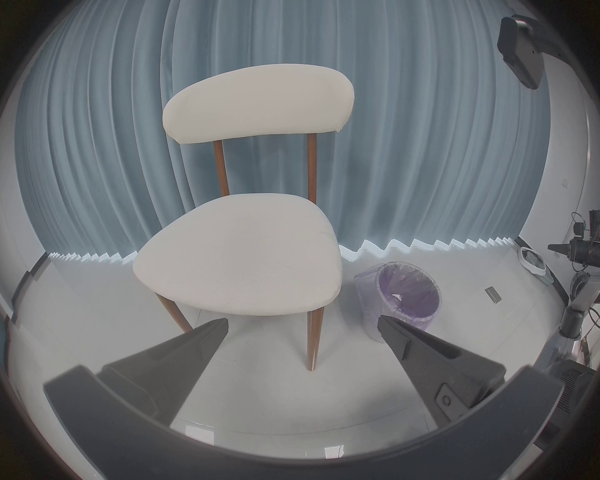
Which object, the surface at <435, 301> or the surface at <439, 160>, has more distance to the camera?
1) the surface at <435, 301> 2) the surface at <439, 160>
=> 2)
Is the gap between the camera and the surface at <358, 303> smaller than 36 cm?
1) No 2) Yes
=> 1)
how far away is the surface at <175, 198> from the camera in this shot
1) 14.6 cm 2) 62.7 cm 3) 30.2 cm
=> 2)
what is distance of the surface at <328, 124> to the camera
1) 32.6 cm 2) 66.0 cm
=> 1)
Depth reading at the surface at <418, 218>?
1) 80.8 cm 2) 25.9 cm 3) 45.8 cm
=> 1)
What distance separates the surface at <346, 367> from the camera?
1) 66.4 cm 2) 98.3 cm 3) 30.3 cm 4) 44.8 cm
=> 4)
The surface at <435, 301> from the surface at <418, 218>, distance?
1) 116.6 cm 2) 60.0 cm
=> 2)
